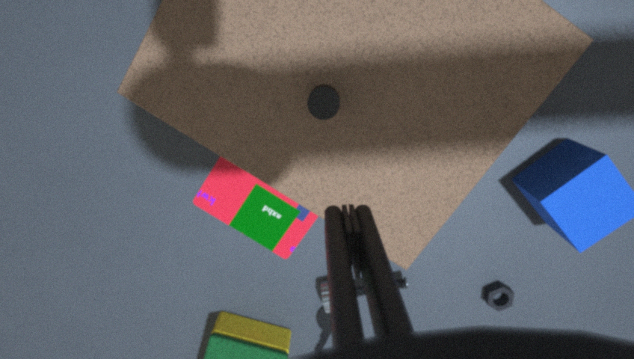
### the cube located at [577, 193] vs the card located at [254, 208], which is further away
the card

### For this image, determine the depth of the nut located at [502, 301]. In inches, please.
approximately 13.8in

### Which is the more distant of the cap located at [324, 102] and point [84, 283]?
point [84, 283]

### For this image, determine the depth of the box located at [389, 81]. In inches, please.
approximately 10.0in

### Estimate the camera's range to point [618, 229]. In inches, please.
approximately 13.1in

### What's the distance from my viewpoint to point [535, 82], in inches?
approximately 9.9in

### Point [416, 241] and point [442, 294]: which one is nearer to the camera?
point [416, 241]

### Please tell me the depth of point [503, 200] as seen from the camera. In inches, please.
approximately 13.0in

